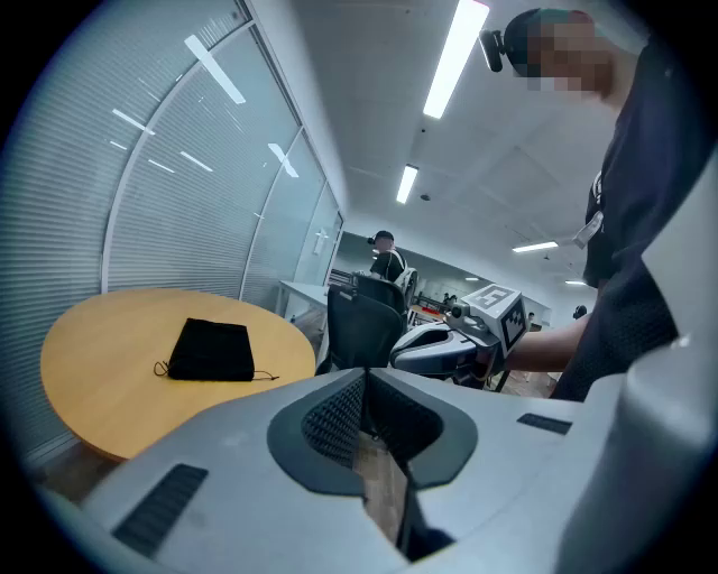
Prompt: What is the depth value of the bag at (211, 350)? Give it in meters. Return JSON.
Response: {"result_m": 0.40}

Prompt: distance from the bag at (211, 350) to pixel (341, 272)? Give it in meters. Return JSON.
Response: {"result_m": 4.76}

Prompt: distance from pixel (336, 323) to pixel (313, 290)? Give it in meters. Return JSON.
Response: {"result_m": 1.30}

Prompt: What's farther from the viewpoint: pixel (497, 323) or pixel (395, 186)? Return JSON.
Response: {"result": "pixel (395, 186)"}

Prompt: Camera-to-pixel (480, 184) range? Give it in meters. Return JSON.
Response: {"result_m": 2.76}

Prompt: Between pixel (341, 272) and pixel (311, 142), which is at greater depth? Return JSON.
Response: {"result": "pixel (341, 272)"}

